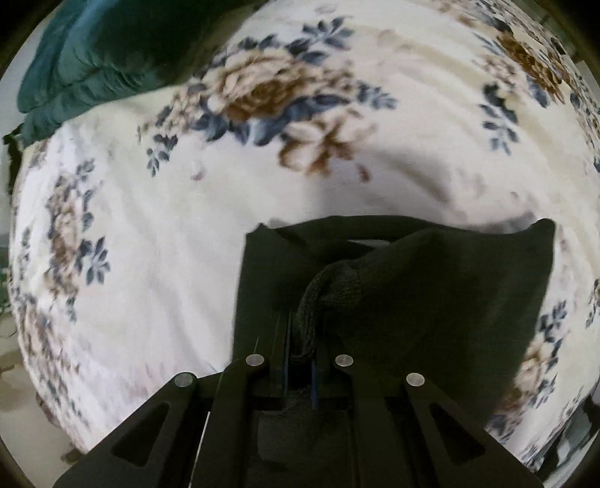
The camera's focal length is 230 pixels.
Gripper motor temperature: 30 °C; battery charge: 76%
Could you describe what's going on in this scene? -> A black gripper reaches in from the bottom of the view and appears to be grasping or touching a dark piece of fabric. The fabric lies on a pale cover printed with brown and blue-grey flowers. A teal, velvety item sits at the top left.
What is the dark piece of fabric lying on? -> A floral-patterned sheet or cover
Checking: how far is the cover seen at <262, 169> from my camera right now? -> ~5.3 inches
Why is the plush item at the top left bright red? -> It isn't red; it's teal.
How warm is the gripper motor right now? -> 30 °C
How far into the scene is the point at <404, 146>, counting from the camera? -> ~4.8 inches
